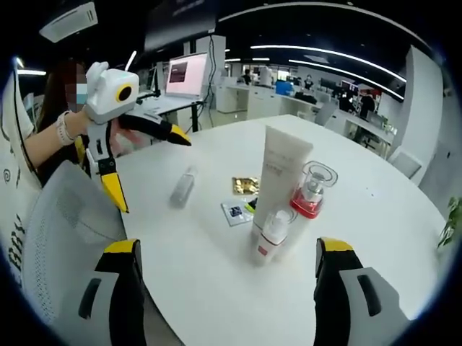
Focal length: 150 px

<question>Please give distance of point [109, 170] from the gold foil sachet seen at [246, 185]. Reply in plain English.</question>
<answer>The estimated distance from the gold foil sachet seen at [246, 185] to point [109, 170] is 11.8 inches.</answer>
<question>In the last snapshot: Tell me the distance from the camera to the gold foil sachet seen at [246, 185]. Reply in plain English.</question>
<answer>Seen from the camera, the gold foil sachet seen at [246, 185] lies at a depth of 14.7 inches.</answer>
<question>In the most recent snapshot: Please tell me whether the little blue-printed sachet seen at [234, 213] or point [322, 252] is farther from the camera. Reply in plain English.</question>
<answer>Of the little blue-printed sachet seen at [234, 213] and point [322, 252], the more remote from the camera is the little blue-printed sachet seen at [234, 213].</answer>
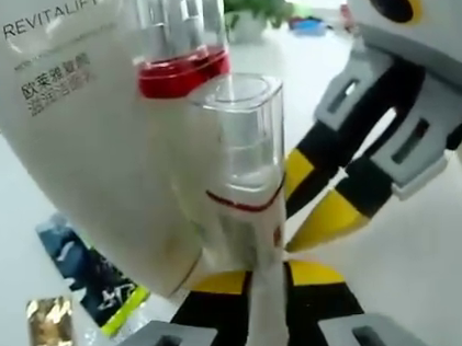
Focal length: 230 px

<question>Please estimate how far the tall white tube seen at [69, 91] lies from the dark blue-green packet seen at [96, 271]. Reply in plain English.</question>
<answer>The distance separating the tall white tube seen at [69, 91] and the dark blue-green packet seen at [96, 271] is roughly 6.2 inches.</answer>
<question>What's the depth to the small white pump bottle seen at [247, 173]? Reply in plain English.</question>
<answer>Along the camera's viewing axis, the small white pump bottle seen at [247, 173] is 3.0 inches out.</answer>
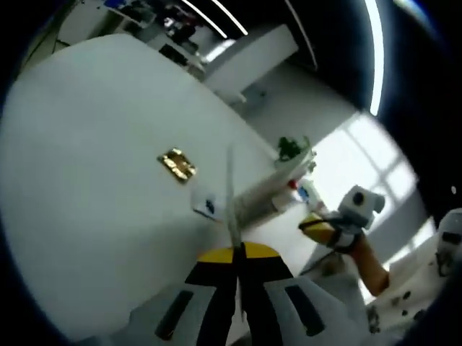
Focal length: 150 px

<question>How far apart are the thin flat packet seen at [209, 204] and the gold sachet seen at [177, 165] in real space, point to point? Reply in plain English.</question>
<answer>The gold sachet seen at [177, 165] lies at a distance from the thin flat packet seen at [209, 204] of about 3.4 inches.</answer>
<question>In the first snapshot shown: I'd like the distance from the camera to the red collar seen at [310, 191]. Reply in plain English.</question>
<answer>The red collar seen at [310, 191] has a depth from the camera of 5.7 inches.</answer>
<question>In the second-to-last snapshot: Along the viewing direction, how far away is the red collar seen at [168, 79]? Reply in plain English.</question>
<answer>From the lens, the red collar seen at [168, 79] is about 3.0 inches away.</answer>
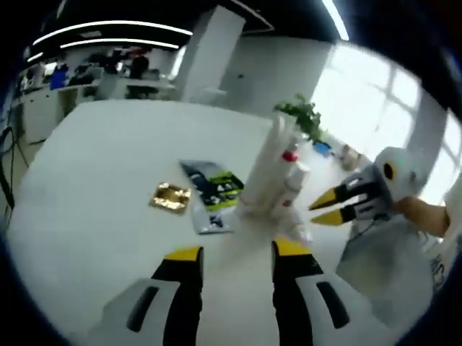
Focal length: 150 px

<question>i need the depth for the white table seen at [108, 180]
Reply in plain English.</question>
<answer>From the viewpoint of this photo, the white table seen at [108, 180] is 8.7 inches away.</answer>
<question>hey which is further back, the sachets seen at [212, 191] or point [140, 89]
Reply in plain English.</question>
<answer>For the sachets seen at [212, 191] versus point [140, 89], the deeper object is point [140, 89].</answer>
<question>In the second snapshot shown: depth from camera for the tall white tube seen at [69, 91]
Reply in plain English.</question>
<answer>The tall white tube seen at [69, 91] sits 2.0 inches from the camera.</answer>
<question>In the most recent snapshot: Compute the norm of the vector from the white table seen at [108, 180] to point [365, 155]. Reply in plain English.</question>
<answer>The straight-line distance between the white table seen at [108, 180] and point [365, 155] is 99.8 inches.</answer>
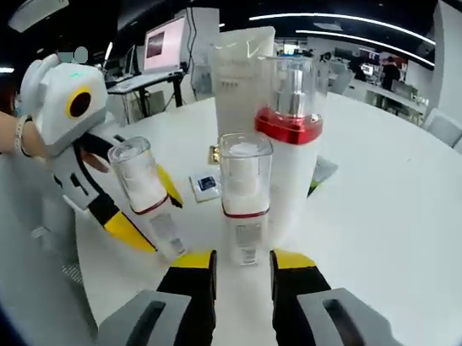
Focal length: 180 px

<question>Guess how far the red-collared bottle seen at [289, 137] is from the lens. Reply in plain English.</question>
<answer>Judging by eye, the red-collared bottle seen at [289, 137] is 3.7 inches from the camera.</answer>
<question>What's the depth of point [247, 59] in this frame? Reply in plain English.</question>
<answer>The picture puts point [247, 59] at a depth of 4.1 inches.</answer>
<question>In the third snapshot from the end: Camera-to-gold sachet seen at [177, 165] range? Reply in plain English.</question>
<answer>The camera sees the gold sachet seen at [177, 165] at a depth of 9.7 inches.</answer>
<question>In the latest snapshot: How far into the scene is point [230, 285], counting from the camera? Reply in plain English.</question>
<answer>Relative to the camera, point [230, 285] sits at a depth of 5.5 inches.</answer>
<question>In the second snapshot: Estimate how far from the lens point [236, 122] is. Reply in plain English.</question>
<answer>The camera depth at point [236, 122] is 2.6 inches.</answer>
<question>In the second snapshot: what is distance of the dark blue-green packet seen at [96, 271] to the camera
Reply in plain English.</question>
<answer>Judging by eye, the dark blue-green packet seen at [96, 271] is 6.0 inches from the camera.</answer>
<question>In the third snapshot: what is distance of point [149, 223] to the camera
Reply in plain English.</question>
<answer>The range from the camera to point [149, 223] is 5.7 inches.</answer>
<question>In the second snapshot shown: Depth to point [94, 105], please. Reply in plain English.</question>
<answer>Point [94, 105] is at a depth of 2.3 inches.</answer>
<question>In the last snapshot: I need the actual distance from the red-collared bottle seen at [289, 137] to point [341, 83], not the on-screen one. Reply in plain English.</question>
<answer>The estimated distance from point [341, 83] to the red-collared bottle seen at [289, 137] is 84.2 inches.</answer>
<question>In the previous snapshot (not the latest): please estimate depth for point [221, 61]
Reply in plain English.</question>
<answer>Along the camera's viewing axis, point [221, 61] is 96.1 inches out.</answer>
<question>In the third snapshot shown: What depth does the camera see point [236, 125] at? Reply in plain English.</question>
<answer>The distance from the camera to point [236, 125] is 35.9 inches.</answer>
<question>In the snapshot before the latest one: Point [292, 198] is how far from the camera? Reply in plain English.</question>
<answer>The distance between the lens and point [292, 198] is 9.9 inches.</answer>
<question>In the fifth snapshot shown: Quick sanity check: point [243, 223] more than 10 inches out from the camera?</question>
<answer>No.</answer>
